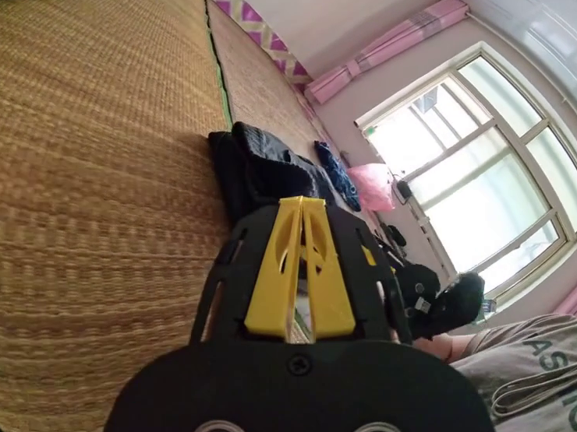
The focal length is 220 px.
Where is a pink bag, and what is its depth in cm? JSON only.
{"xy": [374, 183], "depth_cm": 144.1}
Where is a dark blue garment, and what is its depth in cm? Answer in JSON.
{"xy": [335, 170], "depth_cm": 103.6}
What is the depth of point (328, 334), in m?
0.06
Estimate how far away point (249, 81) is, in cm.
76.4
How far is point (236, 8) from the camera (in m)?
1.39
